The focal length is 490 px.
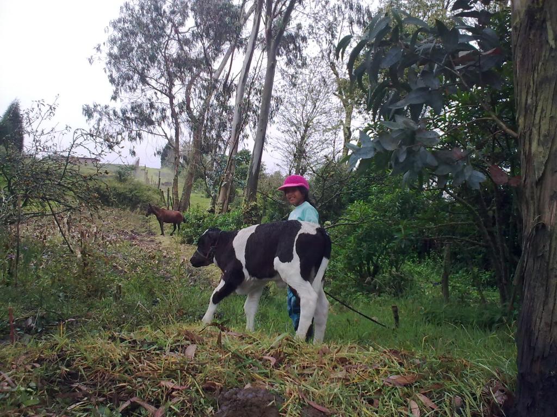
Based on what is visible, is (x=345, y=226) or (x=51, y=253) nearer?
(x=51, y=253)

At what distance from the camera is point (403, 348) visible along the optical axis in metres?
4.21

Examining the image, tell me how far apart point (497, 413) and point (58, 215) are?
677 centimetres

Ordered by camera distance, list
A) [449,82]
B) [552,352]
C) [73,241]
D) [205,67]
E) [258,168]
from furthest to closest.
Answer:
[205,67], [258,168], [73,241], [449,82], [552,352]

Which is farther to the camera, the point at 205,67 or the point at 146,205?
the point at 205,67

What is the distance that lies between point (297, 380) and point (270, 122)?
22.7 meters

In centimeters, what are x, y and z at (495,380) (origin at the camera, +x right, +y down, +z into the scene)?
(156, 124, 350)

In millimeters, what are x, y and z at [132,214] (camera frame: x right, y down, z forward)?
(-6175, 242, 20719)

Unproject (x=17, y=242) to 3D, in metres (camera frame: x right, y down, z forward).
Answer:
(-3.35, 0.44, 6.27)

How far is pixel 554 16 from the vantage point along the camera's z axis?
321 centimetres

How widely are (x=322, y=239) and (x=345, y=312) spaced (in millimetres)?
2657

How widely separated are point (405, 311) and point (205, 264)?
308 centimetres

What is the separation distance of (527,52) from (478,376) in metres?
2.30

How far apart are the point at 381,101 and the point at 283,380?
2428mm

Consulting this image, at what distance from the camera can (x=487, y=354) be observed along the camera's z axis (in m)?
4.05

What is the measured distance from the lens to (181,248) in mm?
14703

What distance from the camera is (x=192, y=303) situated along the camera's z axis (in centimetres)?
657

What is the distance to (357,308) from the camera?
787 cm

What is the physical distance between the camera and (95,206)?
7586mm

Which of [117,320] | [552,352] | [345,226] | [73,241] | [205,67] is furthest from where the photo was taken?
[205,67]

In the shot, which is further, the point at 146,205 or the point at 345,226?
the point at 146,205

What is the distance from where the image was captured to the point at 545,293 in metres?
3.12

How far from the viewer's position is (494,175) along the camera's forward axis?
330cm
